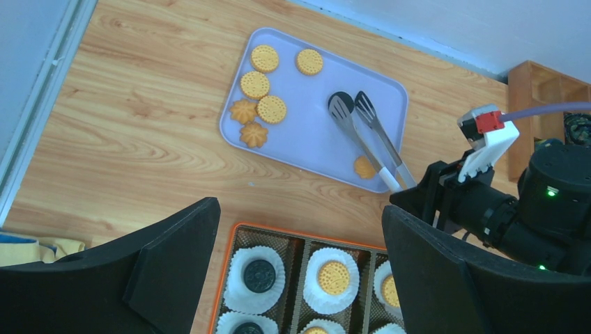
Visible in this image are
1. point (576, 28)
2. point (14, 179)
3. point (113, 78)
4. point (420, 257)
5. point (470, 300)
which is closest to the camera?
point (470, 300)

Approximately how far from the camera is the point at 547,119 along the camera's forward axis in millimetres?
647

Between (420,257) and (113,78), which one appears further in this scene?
(113,78)

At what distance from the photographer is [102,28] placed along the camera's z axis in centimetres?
44.5

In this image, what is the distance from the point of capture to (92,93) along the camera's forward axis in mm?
424

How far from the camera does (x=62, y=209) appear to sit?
1.267ft

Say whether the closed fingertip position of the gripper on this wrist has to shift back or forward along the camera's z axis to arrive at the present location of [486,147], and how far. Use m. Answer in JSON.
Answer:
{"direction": "forward", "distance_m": 0.150}

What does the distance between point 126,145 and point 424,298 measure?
1.449ft

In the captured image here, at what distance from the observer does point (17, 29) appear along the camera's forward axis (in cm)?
40.3

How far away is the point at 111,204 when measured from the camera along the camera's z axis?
40.3cm

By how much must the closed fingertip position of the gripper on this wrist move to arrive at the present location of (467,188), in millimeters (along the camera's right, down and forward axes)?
(186, 2, 184)

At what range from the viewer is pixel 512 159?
0.61 meters

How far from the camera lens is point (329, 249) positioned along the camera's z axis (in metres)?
0.45

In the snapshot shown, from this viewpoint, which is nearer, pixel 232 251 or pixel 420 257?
pixel 420 257

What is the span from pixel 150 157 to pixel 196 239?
0.36m

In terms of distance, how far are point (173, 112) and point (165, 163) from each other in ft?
0.26

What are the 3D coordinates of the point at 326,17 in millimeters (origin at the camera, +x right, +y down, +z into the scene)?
(48, -289, 564)

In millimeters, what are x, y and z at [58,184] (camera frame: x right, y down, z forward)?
(-318, 19, 391)

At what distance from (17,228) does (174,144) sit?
212mm

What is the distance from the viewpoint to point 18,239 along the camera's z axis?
34.0cm

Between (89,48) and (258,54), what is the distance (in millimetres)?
248

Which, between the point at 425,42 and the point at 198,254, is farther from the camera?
the point at 425,42

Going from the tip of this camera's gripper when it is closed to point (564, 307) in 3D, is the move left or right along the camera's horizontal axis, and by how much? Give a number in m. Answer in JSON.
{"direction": "right", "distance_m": 0.043}

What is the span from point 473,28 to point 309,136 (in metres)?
0.39

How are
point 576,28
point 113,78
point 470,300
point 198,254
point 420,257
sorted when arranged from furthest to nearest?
point 576,28, point 113,78, point 198,254, point 420,257, point 470,300

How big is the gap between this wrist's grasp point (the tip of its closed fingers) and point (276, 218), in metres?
0.32

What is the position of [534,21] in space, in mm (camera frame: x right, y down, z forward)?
(419, -267, 532)
